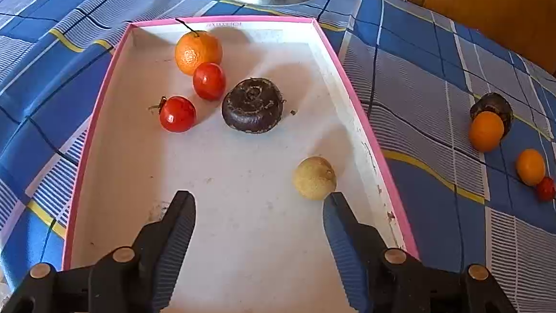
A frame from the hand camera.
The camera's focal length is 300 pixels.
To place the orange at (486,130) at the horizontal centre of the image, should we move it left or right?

Left.

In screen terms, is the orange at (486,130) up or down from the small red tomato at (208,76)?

Down.

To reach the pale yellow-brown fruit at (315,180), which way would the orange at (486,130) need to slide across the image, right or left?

Left.

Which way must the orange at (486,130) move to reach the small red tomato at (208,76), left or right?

Left.

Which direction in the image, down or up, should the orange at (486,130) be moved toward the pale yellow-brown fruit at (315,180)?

Down.

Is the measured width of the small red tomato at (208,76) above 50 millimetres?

No.

